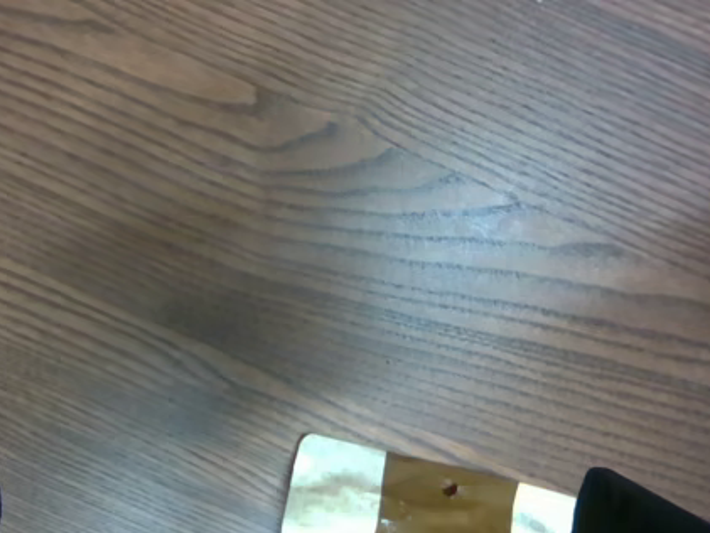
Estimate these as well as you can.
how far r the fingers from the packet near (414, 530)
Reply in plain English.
The distance separating the packet near (414, 530) from the fingertips is 0.216 m.
